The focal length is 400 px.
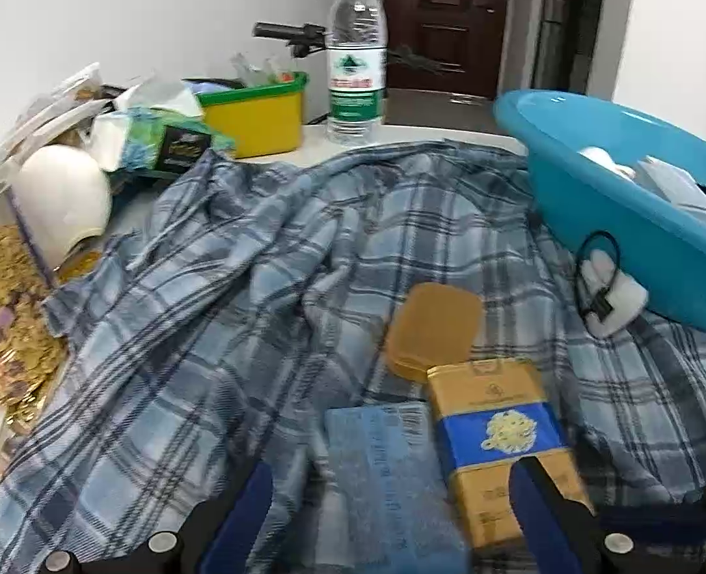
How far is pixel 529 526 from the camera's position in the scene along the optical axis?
79mm

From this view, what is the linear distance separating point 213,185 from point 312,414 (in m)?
0.247

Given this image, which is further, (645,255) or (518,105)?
(518,105)

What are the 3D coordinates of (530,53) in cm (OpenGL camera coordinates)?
(136.4, 199.2, -265.1)

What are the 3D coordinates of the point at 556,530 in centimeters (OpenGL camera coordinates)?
(4.3, -5.0, -6.5)

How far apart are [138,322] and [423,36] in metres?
3.931

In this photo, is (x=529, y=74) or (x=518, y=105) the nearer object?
(x=518, y=105)

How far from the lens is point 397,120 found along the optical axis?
277.8 cm

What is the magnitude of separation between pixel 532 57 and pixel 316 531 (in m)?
3.491

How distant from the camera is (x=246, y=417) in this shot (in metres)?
0.174

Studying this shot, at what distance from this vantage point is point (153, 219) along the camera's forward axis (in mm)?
296

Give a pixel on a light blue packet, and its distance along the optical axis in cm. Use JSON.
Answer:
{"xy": [392, 496], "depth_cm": 13.5}

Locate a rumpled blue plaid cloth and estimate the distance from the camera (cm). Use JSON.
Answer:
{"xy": [235, 307], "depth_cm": 25.1}

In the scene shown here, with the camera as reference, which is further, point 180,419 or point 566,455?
point 180,419

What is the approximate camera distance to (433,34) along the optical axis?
10.493 ft

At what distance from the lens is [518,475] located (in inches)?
3.64

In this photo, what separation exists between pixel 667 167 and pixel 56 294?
45.6 centimetres

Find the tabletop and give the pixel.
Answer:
(423, 133)

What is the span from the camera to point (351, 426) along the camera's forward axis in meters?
0.162

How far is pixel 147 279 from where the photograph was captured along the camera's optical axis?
248 millimetres
